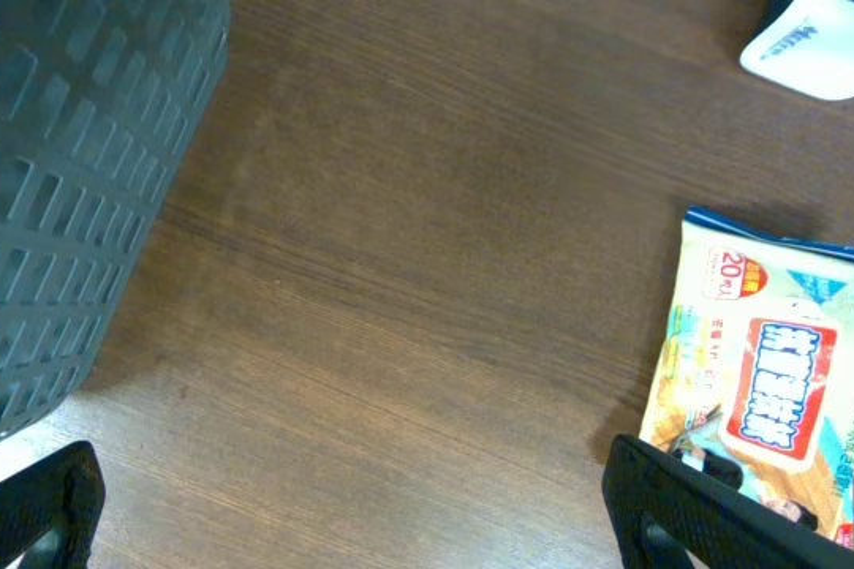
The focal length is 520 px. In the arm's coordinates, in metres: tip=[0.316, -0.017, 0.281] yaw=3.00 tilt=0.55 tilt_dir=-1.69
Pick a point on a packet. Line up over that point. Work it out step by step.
Packet: pixel (755, 402)
Where the gripper would land: (359, 367)
Offset right in the image ≈ 0.278 m
Offset up in the image ≈ -0.021 m
Image right, in the arm's axes = (cos(yaw), sin(yaw)) = (cos(3.00), sin(3.00)) = (-0.990, 0.141)
Image up, in the arm's axes = (-sin(yaw), cos(yaw)) = (-0.141, -0.990)
Move = offset right × image right + offset up × image up = 0.278 × (-0.990, 0.141) + (-0.021) × (-0.141, -0.990) = (-0.272, 0.060) m
New position = tip + move = (0.316, -0.017) + (-0.272, 0.060) = (0.044, 0.043) m
Distance to move = √((-0.272)² + 0.060²) = 0.279 m
Lined up already (within 0.02 m)? 0.279 ≥ 0.02, so no
